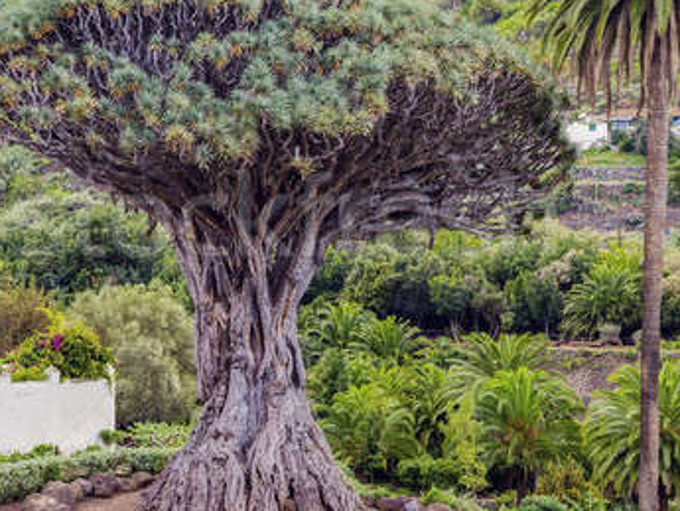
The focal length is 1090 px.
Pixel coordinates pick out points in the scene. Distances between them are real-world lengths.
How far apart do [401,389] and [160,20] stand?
1805 centimetres

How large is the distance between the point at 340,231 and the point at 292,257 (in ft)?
4.45

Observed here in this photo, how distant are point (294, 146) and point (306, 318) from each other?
102ft

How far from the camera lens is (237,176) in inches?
808

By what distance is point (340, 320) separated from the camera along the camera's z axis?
47346 mm

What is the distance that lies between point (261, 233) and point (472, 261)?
3469 centimetres

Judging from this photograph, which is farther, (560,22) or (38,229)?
(38,229)

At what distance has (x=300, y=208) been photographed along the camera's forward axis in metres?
21.3

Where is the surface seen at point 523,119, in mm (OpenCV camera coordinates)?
(3958, -2945, 23818)

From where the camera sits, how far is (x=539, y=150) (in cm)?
2469

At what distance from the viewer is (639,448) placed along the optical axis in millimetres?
25363

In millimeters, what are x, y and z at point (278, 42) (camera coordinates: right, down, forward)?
(-1117, -3897, 19891)

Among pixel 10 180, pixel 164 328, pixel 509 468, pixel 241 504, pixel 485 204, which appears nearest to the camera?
pixel 241 504

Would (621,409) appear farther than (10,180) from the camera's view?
No

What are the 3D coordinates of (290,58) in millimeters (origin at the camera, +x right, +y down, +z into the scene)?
(-883, -3536, 19509)

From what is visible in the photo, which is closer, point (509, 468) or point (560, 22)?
point (560, 22)

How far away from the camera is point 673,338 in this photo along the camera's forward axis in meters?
46.8

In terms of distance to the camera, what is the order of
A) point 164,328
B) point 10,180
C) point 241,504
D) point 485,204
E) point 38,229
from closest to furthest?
point 241,504 → point 485,204 → point 164,328 → point 38,229 → point 10,180

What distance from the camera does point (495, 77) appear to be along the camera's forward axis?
72.3 feet

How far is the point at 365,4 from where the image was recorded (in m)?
21.0

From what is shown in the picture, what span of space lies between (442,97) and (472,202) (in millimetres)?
4550

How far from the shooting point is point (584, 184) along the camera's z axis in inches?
2734

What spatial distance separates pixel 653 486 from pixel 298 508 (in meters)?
7.78
